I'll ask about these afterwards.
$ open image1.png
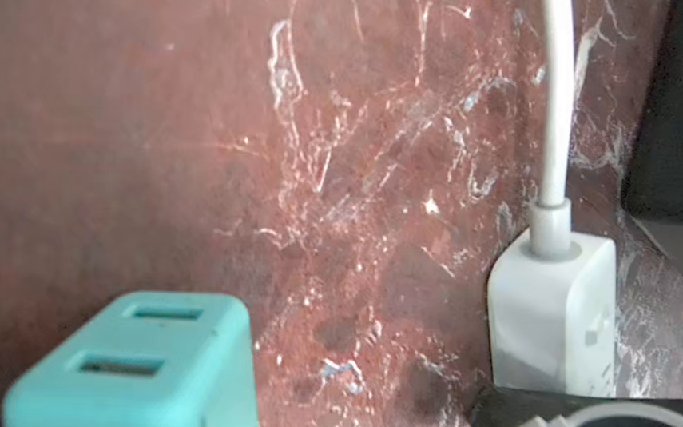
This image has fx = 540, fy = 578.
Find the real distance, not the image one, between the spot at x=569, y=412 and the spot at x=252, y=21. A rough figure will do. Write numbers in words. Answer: One hundred fifty-five millimetres
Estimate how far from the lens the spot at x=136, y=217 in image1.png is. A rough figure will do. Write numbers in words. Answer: Ninety-three millimetres
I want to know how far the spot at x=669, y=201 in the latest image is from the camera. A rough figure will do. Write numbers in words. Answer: Two hundred eighty-two millimetres
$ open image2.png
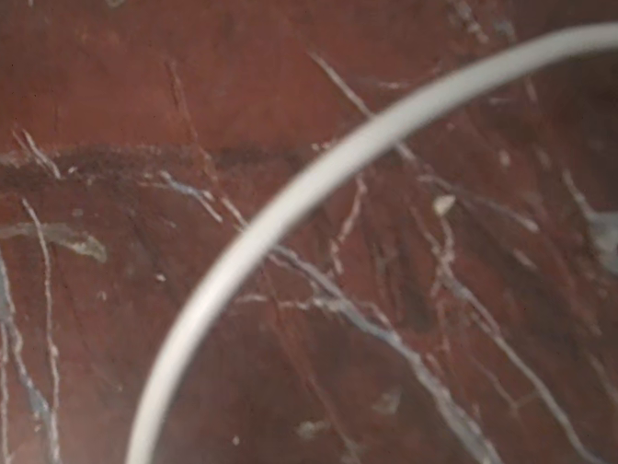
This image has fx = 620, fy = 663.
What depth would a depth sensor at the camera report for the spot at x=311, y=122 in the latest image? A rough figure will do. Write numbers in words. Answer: One hundred twelve millimetres
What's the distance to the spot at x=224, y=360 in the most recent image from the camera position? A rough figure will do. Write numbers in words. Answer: One hundred three millimetres
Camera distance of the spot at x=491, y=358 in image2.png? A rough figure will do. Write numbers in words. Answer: One hundred five millimetres
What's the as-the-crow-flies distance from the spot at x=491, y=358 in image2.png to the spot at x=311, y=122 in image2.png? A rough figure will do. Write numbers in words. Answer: Forty-five millimetres
